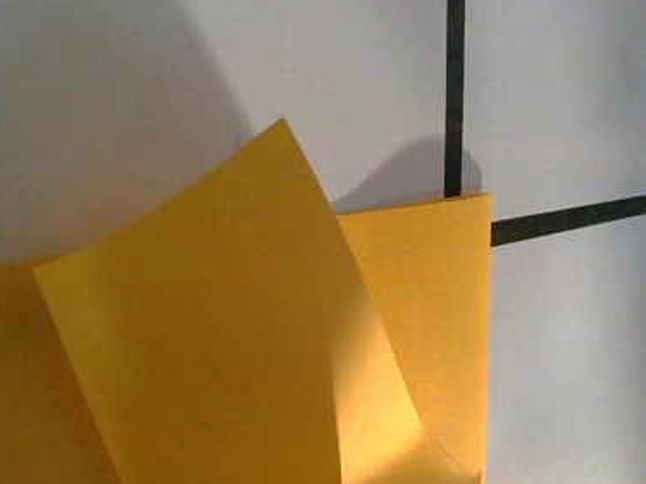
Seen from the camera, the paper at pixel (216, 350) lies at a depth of 2.9 in.
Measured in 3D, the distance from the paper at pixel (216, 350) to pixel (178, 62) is 1.2 in.
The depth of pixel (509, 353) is 4.5 in.
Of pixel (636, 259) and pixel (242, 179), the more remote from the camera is pixel (636, 259).
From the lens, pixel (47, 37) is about 2.4 in away.
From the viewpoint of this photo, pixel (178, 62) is 2.7 in away.
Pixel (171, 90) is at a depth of 2.7 in.
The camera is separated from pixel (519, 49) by 4.2 in.
